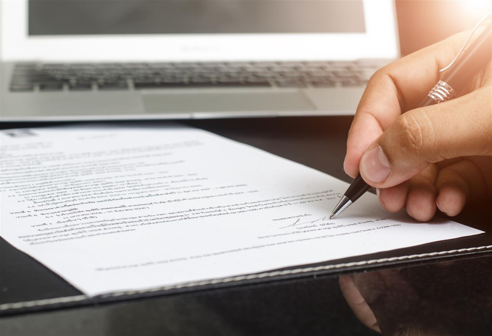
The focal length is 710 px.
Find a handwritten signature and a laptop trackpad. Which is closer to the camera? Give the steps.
Handwritten signature: at (306, 222), depth: about 34.8 cm
Laptop trackpad: at (226, 101), depth: about 49.3 cm
Depths: 34.8 < 49.3
Answer: handwritten signature
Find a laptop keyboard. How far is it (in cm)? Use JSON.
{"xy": [193, 74], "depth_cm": 53.5}
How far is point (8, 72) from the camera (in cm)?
52.7
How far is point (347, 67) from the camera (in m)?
0.555
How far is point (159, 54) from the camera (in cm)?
55.2
